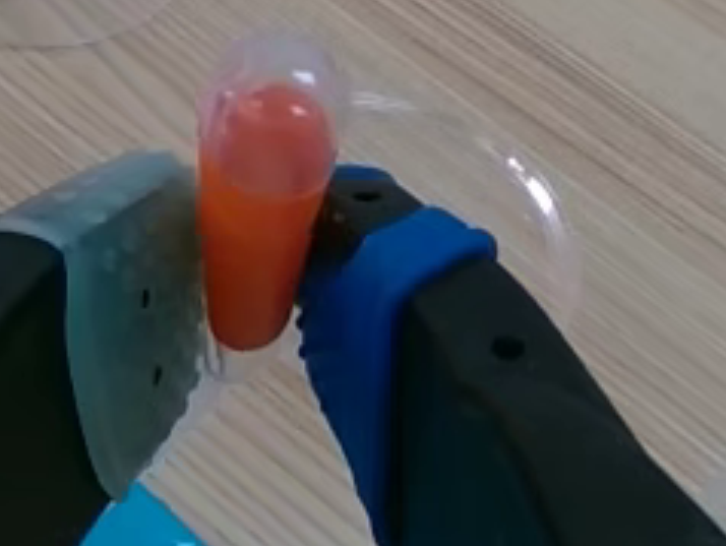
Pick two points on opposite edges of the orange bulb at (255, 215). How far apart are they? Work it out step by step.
Actual size: about 1.1 cm
Edge pixels: (196, 215), (318, 215)
Apparent size = 318 - 196 = 122 px
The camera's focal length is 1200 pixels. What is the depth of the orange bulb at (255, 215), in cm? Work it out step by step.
Depth = focal length * actual size / apparent size = 1200 * 1.1 / 122 = 10.8 cm
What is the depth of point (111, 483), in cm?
10.8
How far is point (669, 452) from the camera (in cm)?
27.7
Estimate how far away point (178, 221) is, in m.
0.11
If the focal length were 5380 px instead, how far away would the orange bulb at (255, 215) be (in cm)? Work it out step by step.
Depth = focal length * actual size / apparent size = 5380 * 1.1 / 122 = 48.5 cm
